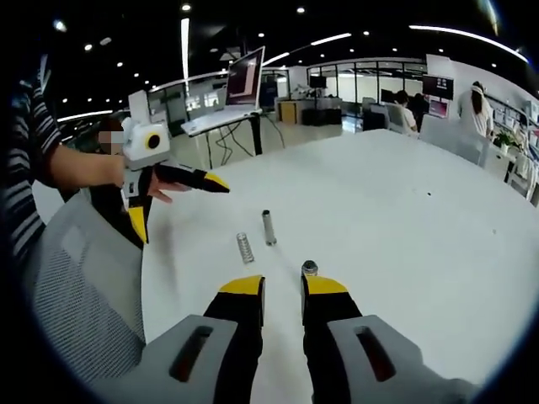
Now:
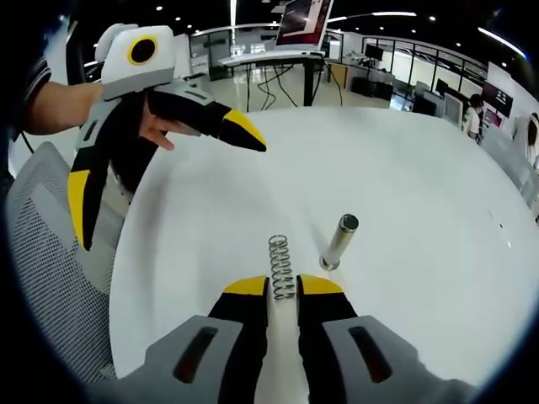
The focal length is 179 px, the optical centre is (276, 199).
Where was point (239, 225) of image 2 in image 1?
[219, 237]
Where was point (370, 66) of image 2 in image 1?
[317, 96]
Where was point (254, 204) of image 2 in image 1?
[226, 225]
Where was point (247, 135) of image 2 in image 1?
[215, 187]
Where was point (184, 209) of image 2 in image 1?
[185, 236]
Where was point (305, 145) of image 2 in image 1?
[253, 186]
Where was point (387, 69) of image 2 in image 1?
[334, 94]
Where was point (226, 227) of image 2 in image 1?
[212, 239]
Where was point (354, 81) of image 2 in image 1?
[304, 113]
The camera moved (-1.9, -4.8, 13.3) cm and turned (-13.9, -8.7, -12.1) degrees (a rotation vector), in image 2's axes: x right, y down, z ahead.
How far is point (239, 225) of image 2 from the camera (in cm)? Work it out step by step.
Match in image 1: (219, 237)
Lens distortion: small
With the camera's turn undone = (219, 237) rotated by (13.9, 8.7, 12.1) degrees = (246, 183)
Parallax in y = 183 - 225 = -42 px
Pixels from centre = 183 - 199 = -16 px
Depth = (focal length · move down - pixels from centre · move ahead) / parallax = (179 · (-4.8) - (-16) · 13.3) / (-42) = (-859.2 - (-212.8)) / (-42) = -646.4 / (-42) = 15.4 cm
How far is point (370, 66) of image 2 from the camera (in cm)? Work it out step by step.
Match in image 1: (317, 96)
Lens distortion: too large to triangulate
Depth by eye ≈ 336.7 cm
